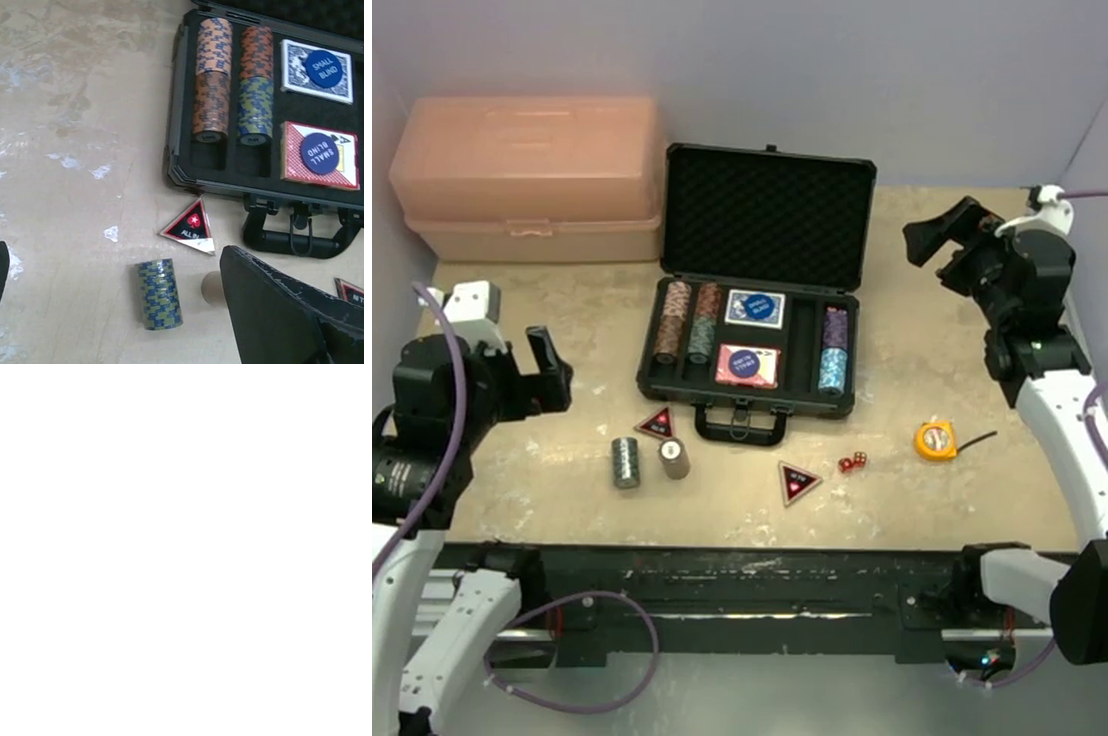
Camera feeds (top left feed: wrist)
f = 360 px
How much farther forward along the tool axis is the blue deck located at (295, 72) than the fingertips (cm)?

29.8 centimetres.

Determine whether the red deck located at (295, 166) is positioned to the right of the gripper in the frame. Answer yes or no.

yes

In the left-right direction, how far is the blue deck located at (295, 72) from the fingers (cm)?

It's 19.8 centimetres to the right.

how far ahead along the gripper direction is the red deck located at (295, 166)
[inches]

7.7 inches in the pointing direction.

